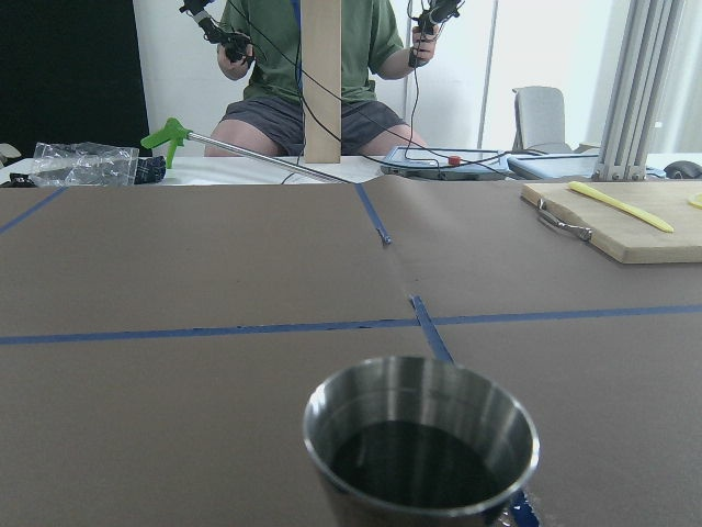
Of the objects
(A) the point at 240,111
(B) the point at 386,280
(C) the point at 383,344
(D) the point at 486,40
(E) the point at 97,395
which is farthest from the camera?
(D) the point at 486,40

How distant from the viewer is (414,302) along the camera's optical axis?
404 millimetres

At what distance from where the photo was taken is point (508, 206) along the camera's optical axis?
2.115 ft

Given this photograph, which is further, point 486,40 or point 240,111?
point 486,40

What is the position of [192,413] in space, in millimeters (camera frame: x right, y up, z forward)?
(-87, -81, 281)

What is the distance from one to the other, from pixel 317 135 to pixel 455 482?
1233 millimetres

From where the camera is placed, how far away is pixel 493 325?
37.3 centimetres

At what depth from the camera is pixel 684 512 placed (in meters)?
0.223

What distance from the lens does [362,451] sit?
0.126 m

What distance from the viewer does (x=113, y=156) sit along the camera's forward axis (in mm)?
971

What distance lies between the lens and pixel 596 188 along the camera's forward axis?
667mm

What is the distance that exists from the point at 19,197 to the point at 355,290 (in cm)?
50.5

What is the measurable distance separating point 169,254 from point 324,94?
877 millimetres

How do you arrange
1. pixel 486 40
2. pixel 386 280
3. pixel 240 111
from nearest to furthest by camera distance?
pixel 386 280, pixel 240 111, pixel 486 40

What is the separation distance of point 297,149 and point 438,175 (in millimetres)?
563

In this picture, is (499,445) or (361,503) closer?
(361,503)

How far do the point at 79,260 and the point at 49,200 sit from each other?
0.230 m

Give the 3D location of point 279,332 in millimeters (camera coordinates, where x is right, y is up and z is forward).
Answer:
(-51, -46, 359)

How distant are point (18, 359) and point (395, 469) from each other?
300mm

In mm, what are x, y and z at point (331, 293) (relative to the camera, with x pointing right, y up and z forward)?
(-16, -22, 416)

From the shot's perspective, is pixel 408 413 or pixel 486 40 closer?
pixel 408 413

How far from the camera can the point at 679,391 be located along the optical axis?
303 mm

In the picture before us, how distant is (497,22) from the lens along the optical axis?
2508 mm
